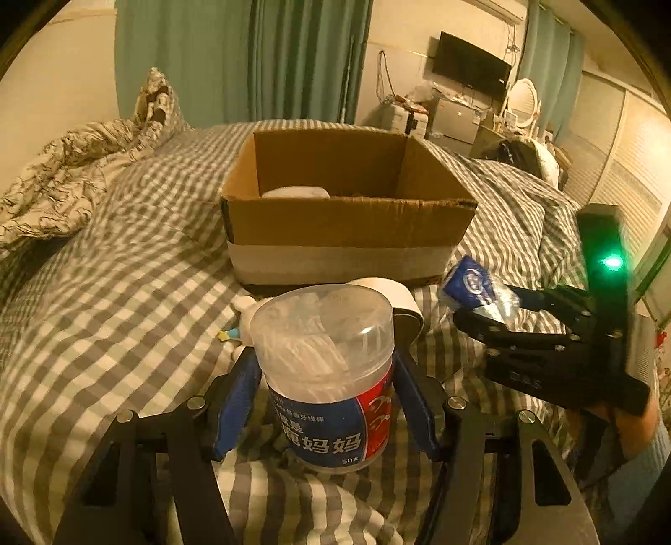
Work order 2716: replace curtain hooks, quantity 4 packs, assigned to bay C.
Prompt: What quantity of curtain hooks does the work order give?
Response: 4 packs

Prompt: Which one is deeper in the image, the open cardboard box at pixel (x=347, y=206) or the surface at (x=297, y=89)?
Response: the surface at (x=297, y=89)

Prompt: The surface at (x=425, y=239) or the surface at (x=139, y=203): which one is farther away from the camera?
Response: the surface at (x=139, y=203)

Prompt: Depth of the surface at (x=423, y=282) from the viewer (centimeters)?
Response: 27 cm

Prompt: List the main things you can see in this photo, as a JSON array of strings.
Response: ["open cardboard box", "clear plastic tub with a blue and red label", "black gripper with a green light", "blue and white packet", "checkered bedding", "green curtains", "television", "oval mirror"]

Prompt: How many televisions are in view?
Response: One television

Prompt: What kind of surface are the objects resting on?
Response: They are resting on a bed covered with checkered fabric.

